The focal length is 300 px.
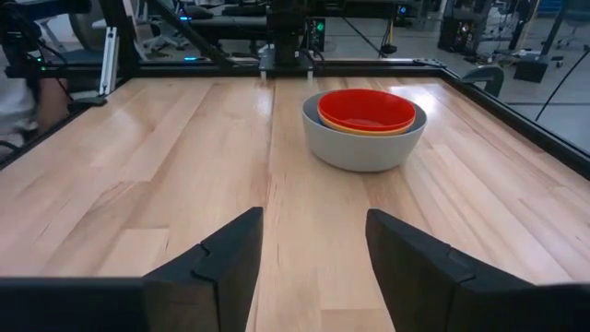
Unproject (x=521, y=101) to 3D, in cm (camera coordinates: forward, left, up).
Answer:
(277.5, -215.2, 61.3)

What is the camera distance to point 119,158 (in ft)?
1.31

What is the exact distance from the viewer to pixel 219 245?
73 millimetres

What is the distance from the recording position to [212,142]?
44.0cm

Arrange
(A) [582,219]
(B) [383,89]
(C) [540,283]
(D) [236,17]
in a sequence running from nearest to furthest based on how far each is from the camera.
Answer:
(C) [540,283], (A) [582,219], (B) [383,89], (D) [236,17]

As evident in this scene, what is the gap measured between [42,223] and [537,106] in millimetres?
3474

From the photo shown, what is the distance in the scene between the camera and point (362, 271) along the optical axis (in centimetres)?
26.1

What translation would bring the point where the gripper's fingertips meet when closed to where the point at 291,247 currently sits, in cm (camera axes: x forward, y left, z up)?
(17.2, 1.1, -5.7)

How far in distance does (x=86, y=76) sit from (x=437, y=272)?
85.4cm

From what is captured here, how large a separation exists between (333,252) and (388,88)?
1.554ft

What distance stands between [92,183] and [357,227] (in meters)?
0.31

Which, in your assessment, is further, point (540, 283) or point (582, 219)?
point (582, 219)

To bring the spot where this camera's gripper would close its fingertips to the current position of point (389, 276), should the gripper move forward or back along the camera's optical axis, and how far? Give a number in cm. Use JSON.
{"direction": "back", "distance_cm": 2.3}

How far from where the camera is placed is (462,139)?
0.47 meters

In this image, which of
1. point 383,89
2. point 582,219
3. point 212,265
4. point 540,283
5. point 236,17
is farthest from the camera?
point 236,17

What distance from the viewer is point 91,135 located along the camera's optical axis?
45.3 cm

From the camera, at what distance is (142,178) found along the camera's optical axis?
0.36m

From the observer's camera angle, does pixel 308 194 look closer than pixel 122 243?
No

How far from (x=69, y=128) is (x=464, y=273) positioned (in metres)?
0.57

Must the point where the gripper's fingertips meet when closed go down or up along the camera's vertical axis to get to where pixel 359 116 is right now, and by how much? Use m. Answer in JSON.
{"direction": "up", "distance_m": 0.092}

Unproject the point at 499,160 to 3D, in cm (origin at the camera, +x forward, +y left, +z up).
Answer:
(41.7, -29.2, 0.9)

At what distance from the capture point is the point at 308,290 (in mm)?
245

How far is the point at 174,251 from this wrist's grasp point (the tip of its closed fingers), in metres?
0.21

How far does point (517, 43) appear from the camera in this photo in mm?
3411

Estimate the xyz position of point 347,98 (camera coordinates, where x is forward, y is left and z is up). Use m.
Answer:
(0.423, -0.077, 0.098)

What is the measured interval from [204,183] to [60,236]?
14.7 cm

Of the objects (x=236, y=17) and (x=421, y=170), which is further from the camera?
(x=236, y=17)
